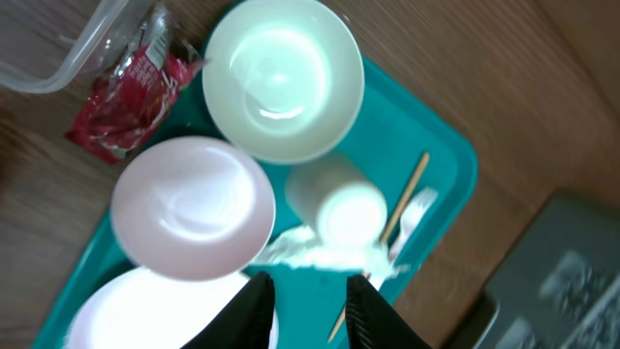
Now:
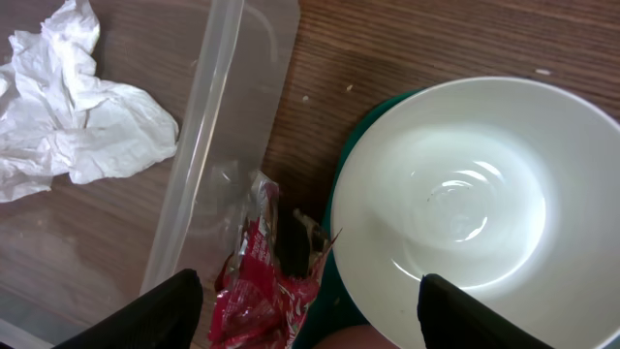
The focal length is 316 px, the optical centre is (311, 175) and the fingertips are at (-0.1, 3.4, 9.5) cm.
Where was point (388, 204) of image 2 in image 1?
[241, 65]
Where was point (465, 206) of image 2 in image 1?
[285, 81]
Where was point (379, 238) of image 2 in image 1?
[229, 85]
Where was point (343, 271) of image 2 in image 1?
[207, 87]
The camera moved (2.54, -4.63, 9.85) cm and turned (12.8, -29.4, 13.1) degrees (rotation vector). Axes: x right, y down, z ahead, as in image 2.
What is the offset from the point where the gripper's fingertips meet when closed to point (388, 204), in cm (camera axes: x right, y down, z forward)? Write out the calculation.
Same point in image 1: (241, 65)
Lens distortion: small
Without the rotation = (241, 65) rotated by (-12.8, 29.4, -13.1) degrees = (391, 139)
Parallax in y = 139 - 204 = -65 px
Pixels from centre = 139 - 175 = -36 px
Depth = (focal length * move down - pixels from centre * move ahead) / parallax = (316 * (-4.63) - (-36) * 9.85) / (-65) = (-1463.08 - (-354.6)) / (-65) = -1108.48 / (-65) = 17.1 cm
Right of the camera = (x - centre x) * depth / focal length = (388 - 311) * 17.1 / 316 = 4.2 cm
Down from the camera = (y - centre y) * depth / focal length = (204 - 175) * 17.1 / 316 = 1.6 cm
Offset = (right, down, depth) - fingertips = (4.2, 1.6, 17.1) - (-0.1, 3.4, 9.5) = (4.3, -1.8, 7.6) cm
Between the fingers? no
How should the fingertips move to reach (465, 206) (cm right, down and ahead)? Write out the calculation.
Same point in image 1: (285, 81)
Lens distortion: small
Without the rotation = (285, 81) rotated by (-12.8, 29.4, -13.1) degrees = (439, 140)
Parallax in y = 140 - 206 = -66 px
Pixels from centre = 140 - 175 = -35 px
Depth = (focal length * move down - pixels from centre * move ahead) / parallax = (316 * (-4.63) - (-35) * 9.85) / (-66) = (-1463.08 - (-344.75)) / (-66) = -1118.33 / (-66) = 16.9 cm
Right of the camera = (x - centre x) * depth / focal length = (465 - 311) * 16.9 / 316 = 8.2 cm
Down from the camera = (y - centre y) * depth / focal length = (206 - 175) * 16.9 / 316 = 1.7 cm
Offset = (right, down, depth) - fingertips = (8.2, 1.7, 16.9) - (-0.1, 3.4, 9.5) = (8.3, -1.7, 7.4) cm
Between the fingers? no
